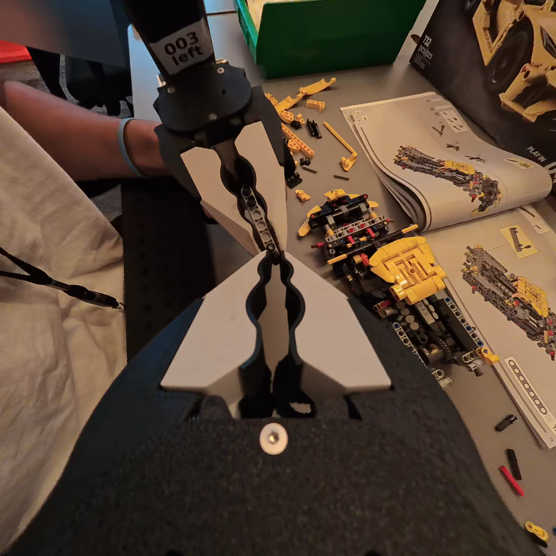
pixel column 537, row 383 depth (metres) = 0.254
pixel column 328, row 165 vs pixel column 237, row 136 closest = pixel column 237, row 136
pixel column 140, row 381 z-depth (metres) = 0.065
pixel column 490, row 210 distance to camera (metres) = 0.312
pixel column 378, row 103 vs pixel column 431, row 267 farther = pixel column 378, row 103
